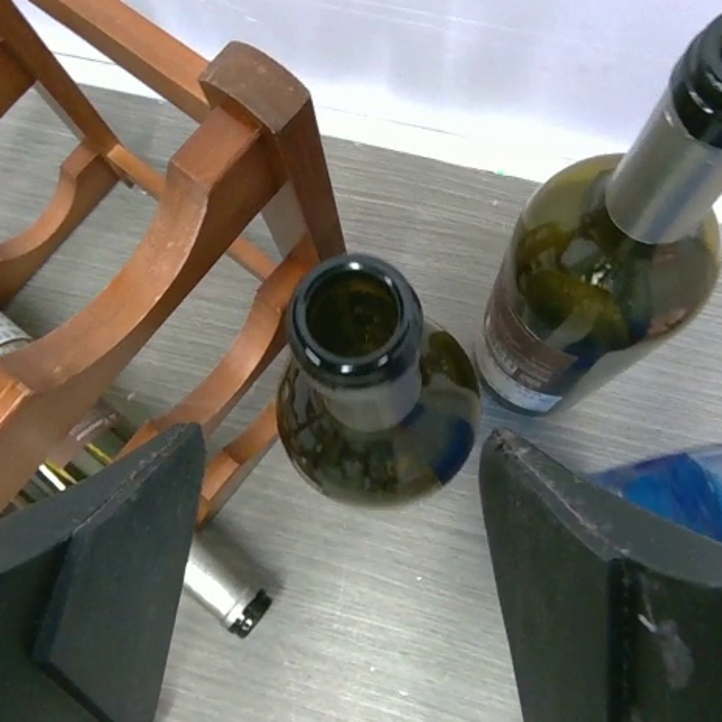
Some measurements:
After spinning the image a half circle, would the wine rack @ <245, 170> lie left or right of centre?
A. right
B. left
A
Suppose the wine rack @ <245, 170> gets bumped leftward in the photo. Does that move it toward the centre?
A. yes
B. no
B
